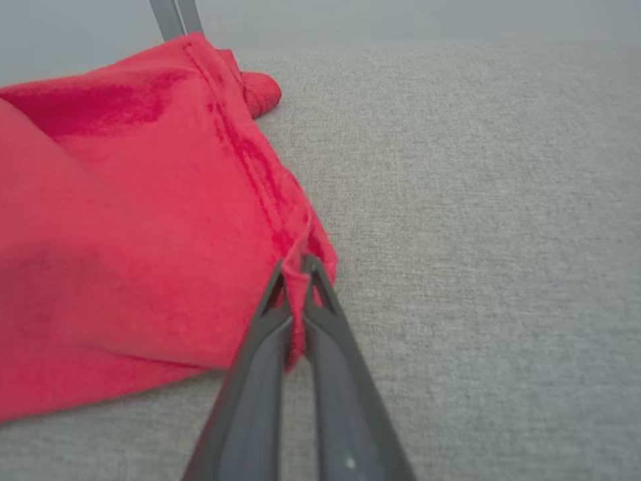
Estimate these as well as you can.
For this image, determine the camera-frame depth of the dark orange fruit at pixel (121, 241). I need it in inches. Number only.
Not in this picture
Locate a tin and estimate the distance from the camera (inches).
No tin visible
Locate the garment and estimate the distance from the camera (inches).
(59, 253), 4.4 inches
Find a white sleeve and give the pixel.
No white sleeve visible
